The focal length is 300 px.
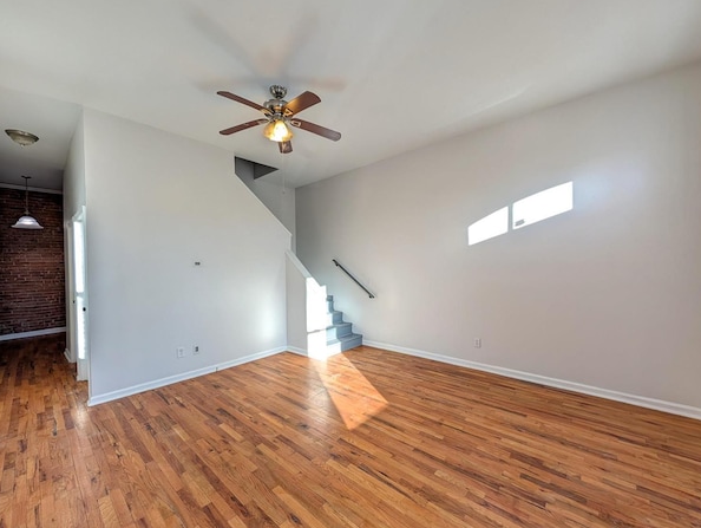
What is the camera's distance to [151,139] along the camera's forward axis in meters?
3.41

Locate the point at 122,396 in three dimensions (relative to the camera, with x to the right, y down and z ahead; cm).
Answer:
(-246, 142, 310)

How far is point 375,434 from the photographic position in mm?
2459

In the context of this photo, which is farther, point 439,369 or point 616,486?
point 439,369

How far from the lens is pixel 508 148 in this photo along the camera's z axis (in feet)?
11.9

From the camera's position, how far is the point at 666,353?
2.82 metres

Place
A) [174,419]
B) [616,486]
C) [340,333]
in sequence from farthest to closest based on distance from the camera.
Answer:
[340,333] > [174,419] > [616,486]

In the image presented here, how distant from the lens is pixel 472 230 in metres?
3.91

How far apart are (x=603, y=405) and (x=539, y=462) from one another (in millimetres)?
1369

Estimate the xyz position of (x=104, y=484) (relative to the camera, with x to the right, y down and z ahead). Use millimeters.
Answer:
(-1602, 1432, 1866)

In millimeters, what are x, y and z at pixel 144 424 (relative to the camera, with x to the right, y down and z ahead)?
(-1844, 1431, 2579)

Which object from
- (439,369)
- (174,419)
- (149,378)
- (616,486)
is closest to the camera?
(616,486)

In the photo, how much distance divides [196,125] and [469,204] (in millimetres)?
3492

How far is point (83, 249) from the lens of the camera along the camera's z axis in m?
3.09

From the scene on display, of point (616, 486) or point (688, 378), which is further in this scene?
point (688, 378)

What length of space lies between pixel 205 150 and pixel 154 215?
1131mm

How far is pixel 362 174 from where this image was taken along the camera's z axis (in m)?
5.06

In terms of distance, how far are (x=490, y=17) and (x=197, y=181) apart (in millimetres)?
3485

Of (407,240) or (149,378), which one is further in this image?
(407,240)

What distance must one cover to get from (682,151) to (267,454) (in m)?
4.32

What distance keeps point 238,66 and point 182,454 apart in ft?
10.1

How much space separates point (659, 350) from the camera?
2847 mm

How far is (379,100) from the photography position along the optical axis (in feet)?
10.0
